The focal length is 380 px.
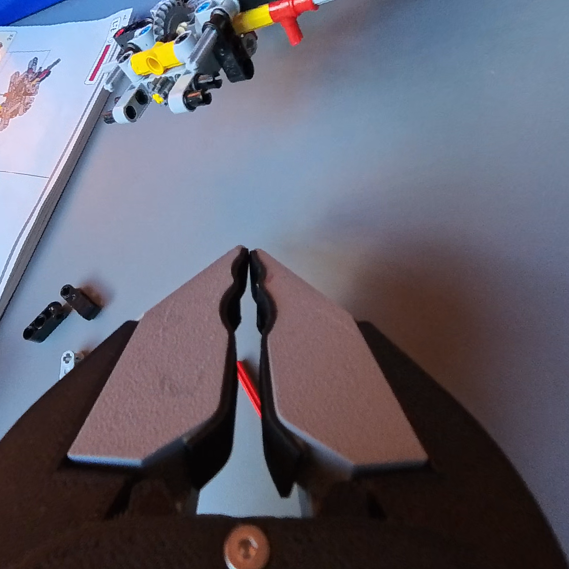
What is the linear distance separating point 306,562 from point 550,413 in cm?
12.1

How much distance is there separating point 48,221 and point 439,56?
0.230 meters

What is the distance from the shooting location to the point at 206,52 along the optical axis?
12.3cm

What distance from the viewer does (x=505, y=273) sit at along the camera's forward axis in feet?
0.502

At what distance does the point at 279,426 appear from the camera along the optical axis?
0.231ft

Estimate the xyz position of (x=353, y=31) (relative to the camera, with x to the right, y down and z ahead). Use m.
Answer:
(0.036, -0.138, 0.212)

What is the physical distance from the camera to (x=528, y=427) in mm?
134

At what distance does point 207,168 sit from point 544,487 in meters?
0.192

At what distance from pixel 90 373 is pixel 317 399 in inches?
1.89

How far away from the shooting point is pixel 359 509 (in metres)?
0.059

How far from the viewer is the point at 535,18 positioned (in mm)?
190

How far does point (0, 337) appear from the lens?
19.1 centimetres

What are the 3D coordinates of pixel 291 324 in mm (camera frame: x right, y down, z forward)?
(1, 10, 95)

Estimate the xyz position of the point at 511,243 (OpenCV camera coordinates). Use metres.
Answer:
(0.086, -0.016, 0.156)

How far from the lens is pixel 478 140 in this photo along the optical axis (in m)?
0.174

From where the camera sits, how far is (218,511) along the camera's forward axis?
142 millimetres
